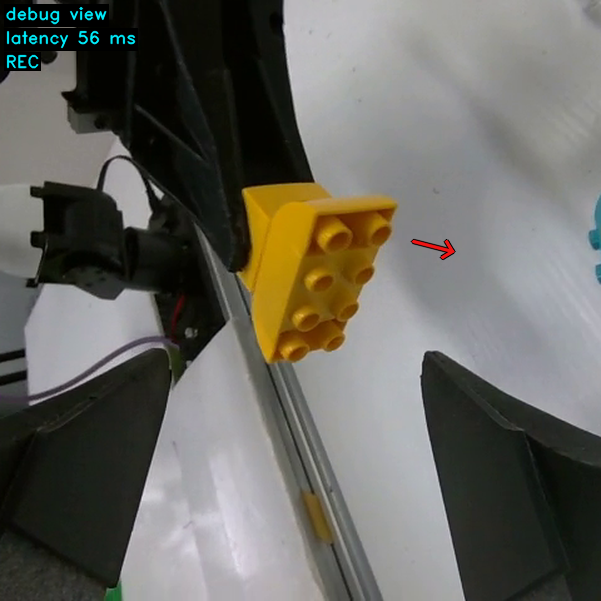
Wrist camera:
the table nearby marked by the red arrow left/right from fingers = 88 millimetres right
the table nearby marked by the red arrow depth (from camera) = 294 millimetres
